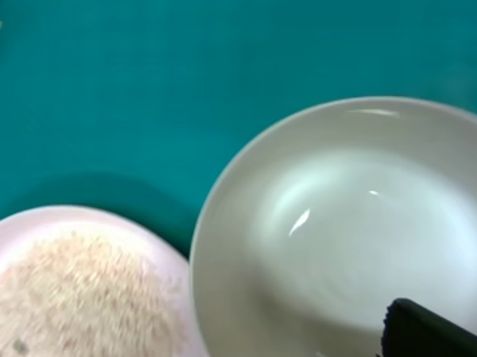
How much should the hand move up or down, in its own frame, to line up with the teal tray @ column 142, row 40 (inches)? 1.5 up
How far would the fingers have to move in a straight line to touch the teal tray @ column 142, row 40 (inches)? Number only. 6.2
